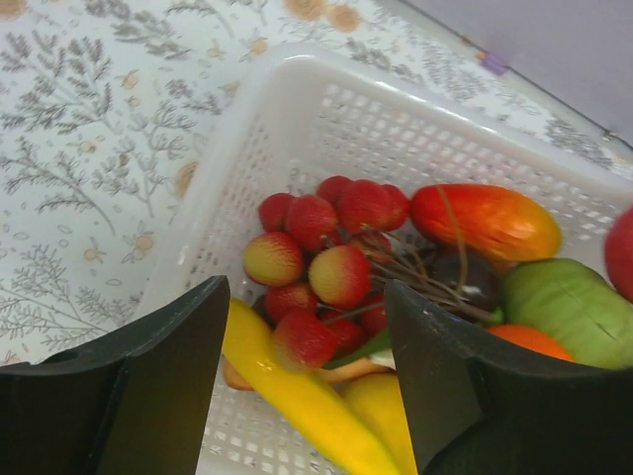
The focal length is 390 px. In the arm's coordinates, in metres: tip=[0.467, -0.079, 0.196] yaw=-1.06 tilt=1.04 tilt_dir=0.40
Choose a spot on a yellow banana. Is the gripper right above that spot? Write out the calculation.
Yellow banana: at (315, 410)
Going straight down, the gripper lands at: (275, 294)
Offset right in the image ≈ 0.026 m
Offset up in the image ≈ -0.073 m
Image right, in the arm's axes = (cos(yaw), sin(yaw)) = (cos(-1.06), sin(-1.06)) = (0.489, -0.872)
Image up, in the arm's axes = (-sin(yaw), cos(yaw)) = (0.872, 0.489)
Move = offset right · image right + offset up · image up = 0.026 · (0.489, -0.872) + (-0.073) · (0.872, 0.489) = (-0.051, -0.058) m
Goal = tip + move = (0.467, -0.079) + (-0.051, -0.058) = (0.416, -0.137) m
Distance to move = √((-0.051)² + (-0.058)²) = 0.077 m
Lined up (within 0.02 m)? 0.077 ≥ 0.02, so no
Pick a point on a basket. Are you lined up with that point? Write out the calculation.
Basket: at (313, 116)
Going straight down, the gripper lands at: (275, 294)
Offset right in the image ≈ 0.026 m
Offset up in the image ≈ 0.130 m
Image right, in the arm's axes = (cos(yaw), sin(yaw)) = (cos(-1.06), sin(-1.06)) = (0.489, -0.872)
Image up, in the arm's axes = (-sin(yaw), cos(yaw)) = (0.872, 0.489)
Move = offset right · image right + offset up · image up = 0.026 · (0.489, -0.872) + 0.130 · (0.872, 0.489) = (0.126, 0.041) m
Goal = tip + move = (0.467, -0.079) + (0.126, 0.041) = (0.593, -0.038) m
Distance to move = √(0.126² + 0.041²) = 0.133 m
Lined up (within 0.02 m)? 0.133 ≥ 0.02, so no
